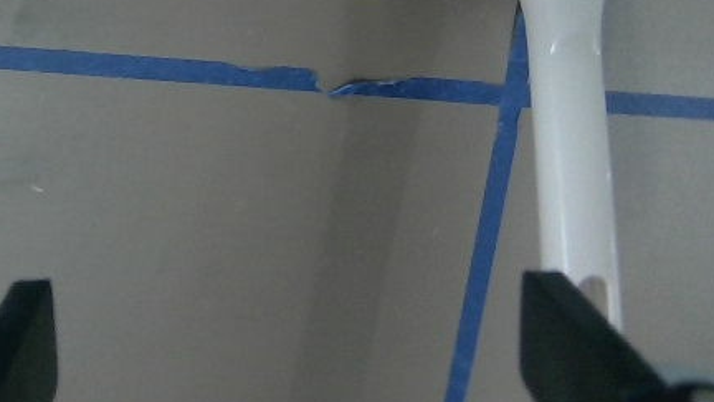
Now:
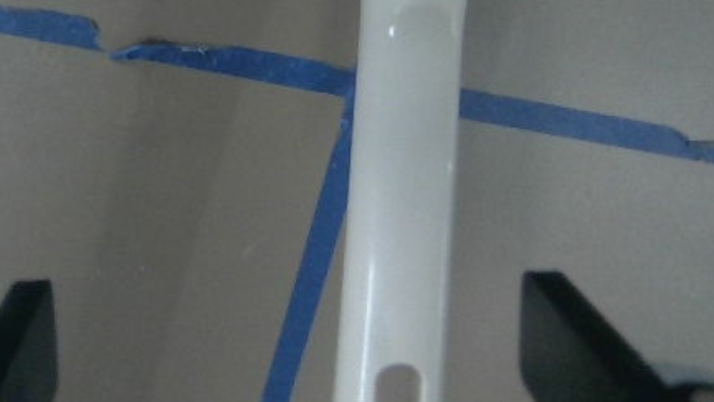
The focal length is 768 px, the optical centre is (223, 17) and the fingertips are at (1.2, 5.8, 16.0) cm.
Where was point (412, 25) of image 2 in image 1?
[566, 50]
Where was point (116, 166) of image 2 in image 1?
[336, 175]
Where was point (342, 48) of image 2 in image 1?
[494, 70]
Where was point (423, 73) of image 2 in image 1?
[578, 82]
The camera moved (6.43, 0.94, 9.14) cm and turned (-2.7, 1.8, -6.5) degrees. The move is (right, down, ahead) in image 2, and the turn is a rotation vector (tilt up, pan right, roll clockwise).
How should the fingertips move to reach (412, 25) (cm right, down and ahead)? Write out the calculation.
In image 1: (566, 50)
Lens distortion: small
Without the rotation = (566, 50) rotated by (2.7, -1.8, 6.5) degrees = (533, 50)
Parallax in x = 533 - 412 = 121 px
Pixels from centre = 533 - 223 = 310 px
Depth = (focal length · move right - pixels from centre · move ahead) / parallax = (768 · 6.43 - 310 · 9.14) / 121 = (4938.24 - 2833.4) / 121 = 2104.84 / 121 = 17.4 cm
Right of the camera = (x - centre x) · depth / focal length = (412 - 223) · 17.4 / 768 = 4.3 cm
Down from the camera = (y - centre y) · depth / focal length = (25 - 17) · 17.4 / 768 = 0.2 cm
Offset = (right, down, depth) - fingertips = (4.3, 0.2, 17.4) - (1.2, 5.8, 16.0) = (3.1, -5.6, 1.4) cm
Between the fingers? no
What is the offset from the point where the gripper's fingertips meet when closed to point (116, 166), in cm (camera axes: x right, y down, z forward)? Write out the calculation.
In image 1: (336, 175)
Lens distortion: small
Without the rotation = (336, 175) rotated by (2.7, -1.8, 6.5) degrees = (294, 147)
Parallax in x = 294 - 116 = 178 px
Pixels from centre = 294 - 223 = 71 px
Depth = (focal length · move right - pixels from centre · move ahead) / parallax = (768 · 6.43 - 71 · 9.14) / 178 = (4938.24 - 648.94) / 178 = 4289.3 / 178 = 24.1 cm
Right of the camera = (x - centre x) · depth / focal length = (116 - 223) · 24.1 / 768 = -3.4 cm
Down from the camera = (y - centre y) · depth / focal length = (166 - 17) · 24.1 / 768 = 4.7 cm
Offset = (right, down, depth) - fingertips = (-3.4, 4.7, 24.1) - (1.2, 5.8, 16.0) = (-4.6, -1.1, 8.1) cm
Between the fingers? no
